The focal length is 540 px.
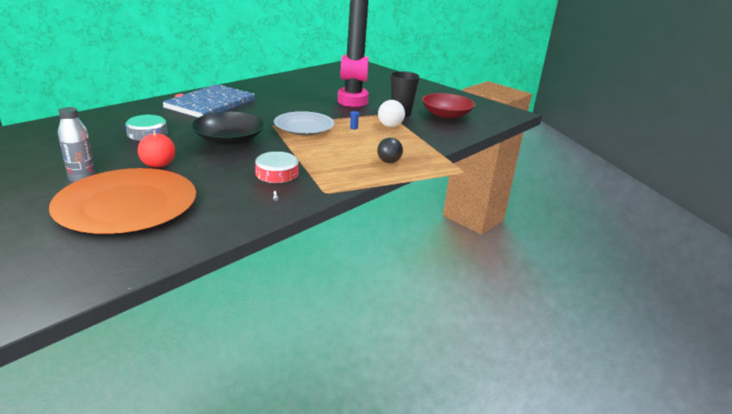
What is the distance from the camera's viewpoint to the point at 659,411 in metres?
1.824

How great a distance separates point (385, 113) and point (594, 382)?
4.222ft

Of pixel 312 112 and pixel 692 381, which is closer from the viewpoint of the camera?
pixel 312 112

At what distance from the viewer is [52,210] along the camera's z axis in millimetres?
899

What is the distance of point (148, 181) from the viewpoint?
102.1cm

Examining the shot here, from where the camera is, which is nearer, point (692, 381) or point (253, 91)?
point (253, 91)

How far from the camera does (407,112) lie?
4.723ft

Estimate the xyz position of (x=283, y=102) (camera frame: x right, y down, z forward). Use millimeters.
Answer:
(-227, -288, 1488)

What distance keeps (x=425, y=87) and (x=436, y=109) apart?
0.984 feet

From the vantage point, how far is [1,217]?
89.4 centimetres

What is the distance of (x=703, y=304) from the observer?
7.755 feet

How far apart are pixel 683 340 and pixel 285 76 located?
1.837m

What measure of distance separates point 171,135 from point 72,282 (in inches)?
21.47

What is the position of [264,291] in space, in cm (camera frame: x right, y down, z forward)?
(-42.0, 35.2, 223.8)

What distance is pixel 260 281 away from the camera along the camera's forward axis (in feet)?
7.534

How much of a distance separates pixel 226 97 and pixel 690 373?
189.1 centimetres

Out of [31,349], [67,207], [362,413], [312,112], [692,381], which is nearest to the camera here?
[31,349]

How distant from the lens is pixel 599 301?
2331mm

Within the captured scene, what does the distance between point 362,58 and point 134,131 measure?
2.010 ft

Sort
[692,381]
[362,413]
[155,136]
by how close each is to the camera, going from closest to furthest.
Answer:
[155,136] → [362,413] → [692,381]

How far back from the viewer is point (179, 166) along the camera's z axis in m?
1.104

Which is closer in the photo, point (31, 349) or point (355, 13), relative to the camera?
point (31, 349)

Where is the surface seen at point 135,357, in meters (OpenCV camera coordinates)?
(-0.803, 0.524, 1.882)
